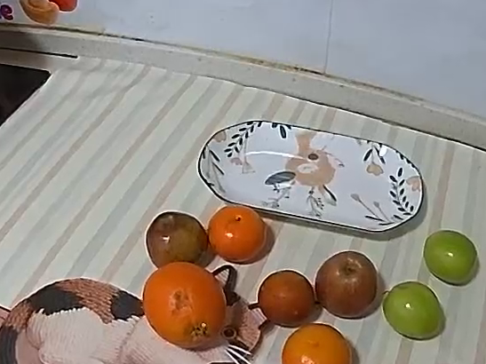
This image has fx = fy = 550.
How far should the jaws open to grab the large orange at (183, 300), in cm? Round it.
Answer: 8 cm.
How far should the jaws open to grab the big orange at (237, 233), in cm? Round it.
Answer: 6 cm.
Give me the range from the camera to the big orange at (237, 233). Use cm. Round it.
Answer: 58 cm.
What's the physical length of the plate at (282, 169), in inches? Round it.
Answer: 11 in.
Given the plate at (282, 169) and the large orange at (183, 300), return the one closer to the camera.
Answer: The large orange.
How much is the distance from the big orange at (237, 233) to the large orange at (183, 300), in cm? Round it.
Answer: 12 cm.
